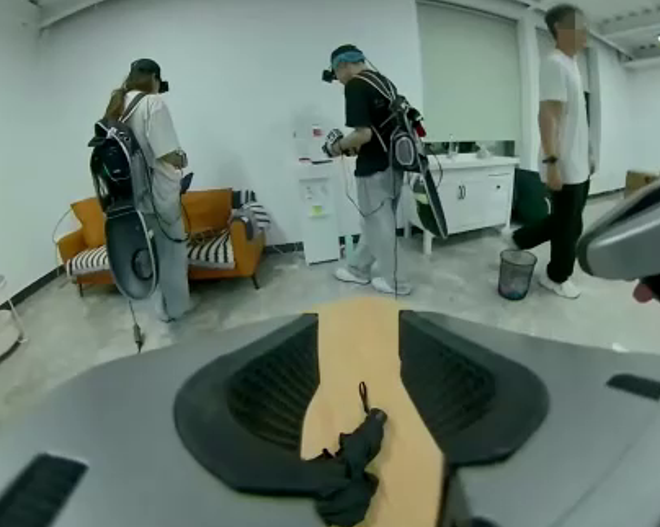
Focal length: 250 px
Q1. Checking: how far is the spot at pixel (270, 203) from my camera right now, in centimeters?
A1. 209.6 centimeters.

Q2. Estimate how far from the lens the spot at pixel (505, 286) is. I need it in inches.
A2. 51.2 inches.

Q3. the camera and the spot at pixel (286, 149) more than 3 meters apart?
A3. No.

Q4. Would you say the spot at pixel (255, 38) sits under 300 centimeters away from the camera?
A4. Yes.

